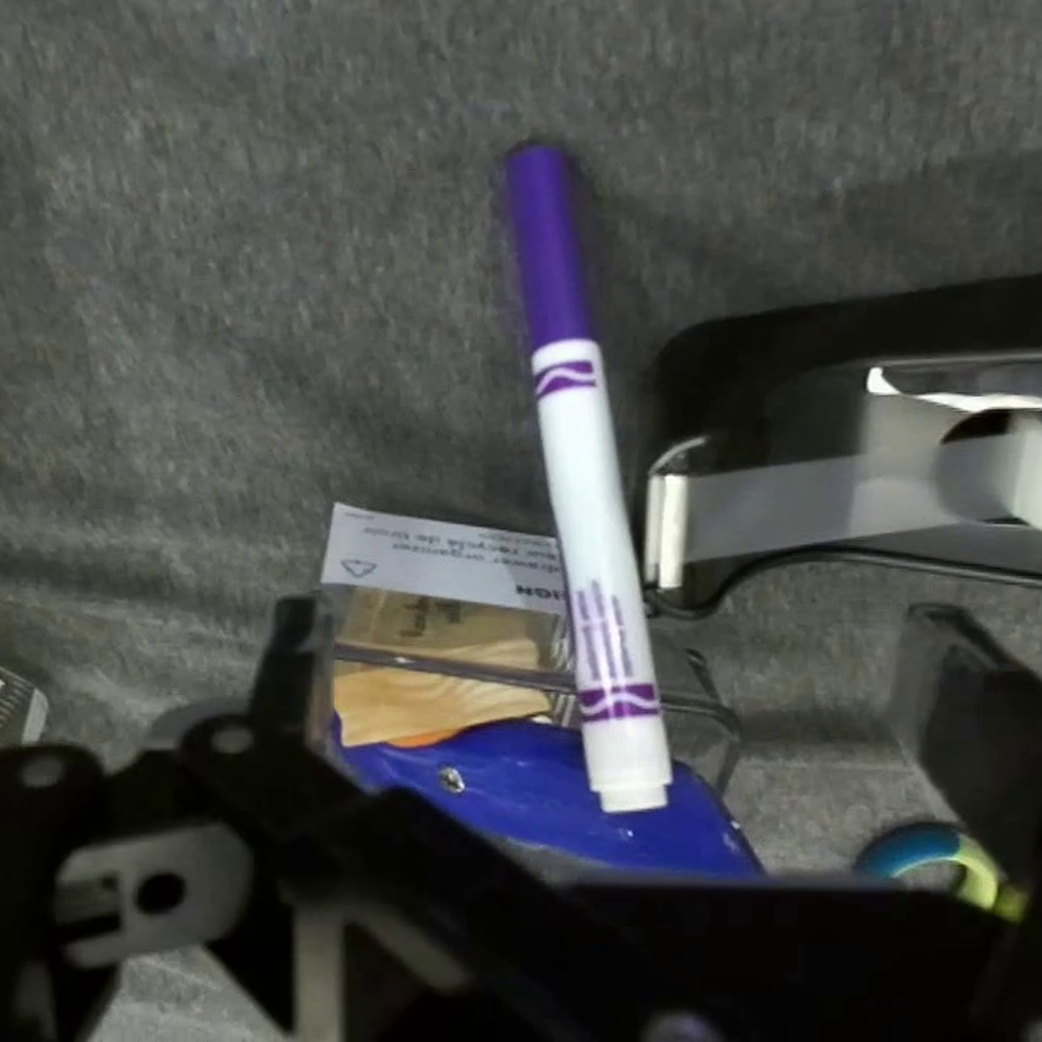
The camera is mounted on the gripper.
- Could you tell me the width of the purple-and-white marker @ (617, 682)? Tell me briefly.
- Looks like 15 mm.
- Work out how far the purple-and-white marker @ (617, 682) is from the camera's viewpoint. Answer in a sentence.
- That's 223 mm.
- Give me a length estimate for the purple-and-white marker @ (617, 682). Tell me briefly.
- Approximately 148 mm.
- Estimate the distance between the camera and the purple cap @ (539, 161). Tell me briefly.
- Roughly 240 mm.
